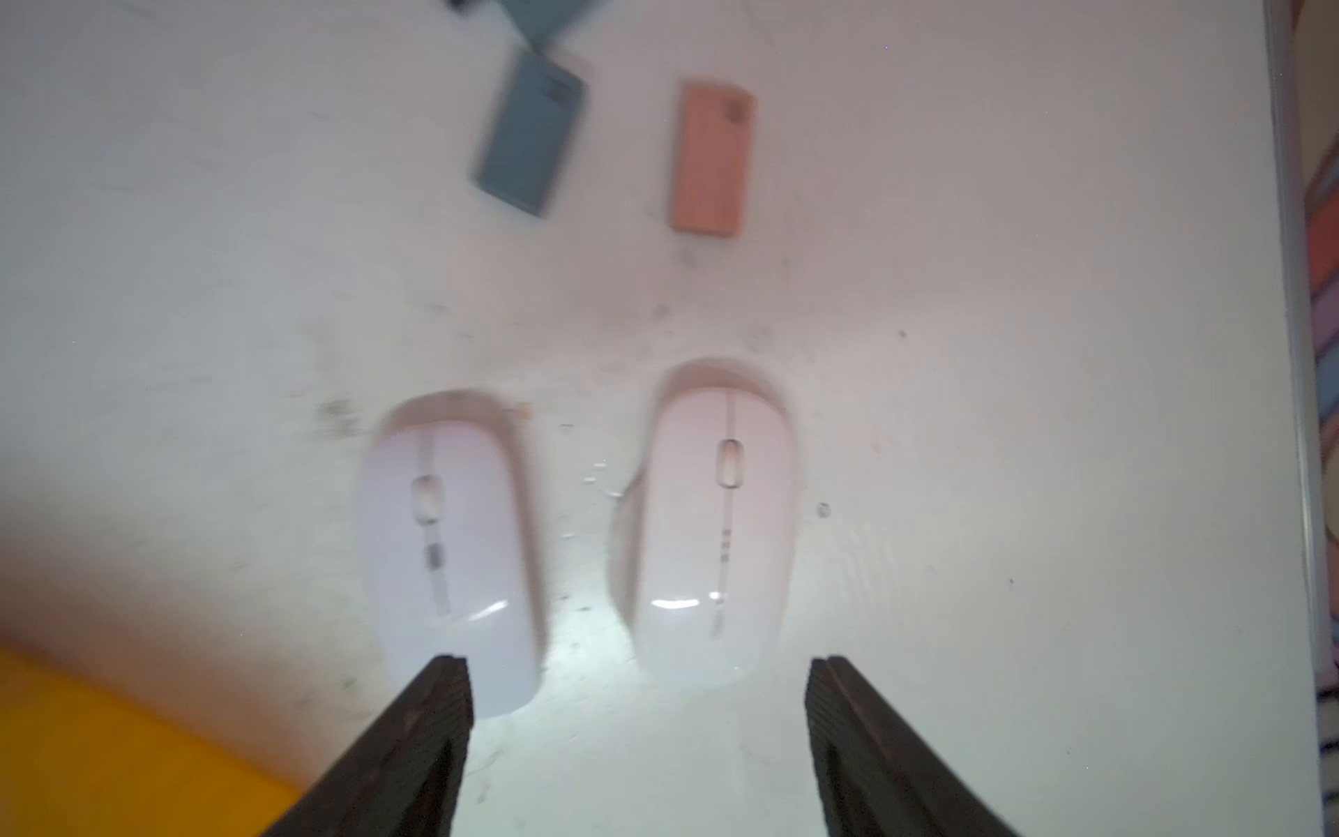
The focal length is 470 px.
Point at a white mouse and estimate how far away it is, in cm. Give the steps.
Location: (439, 513)
Endpoints: (366, 582), (524, 561)
Size in pixels = √((524 - 366)² + (582 - 561)²) = 159 px
True size ≈ 6.1 cm
Depth = focal length · true size / size in pixels = 470 · 6.1 / 159 = 18.0 cm
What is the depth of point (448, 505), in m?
0.175
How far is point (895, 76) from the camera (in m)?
0.185
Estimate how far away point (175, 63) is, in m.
0.166
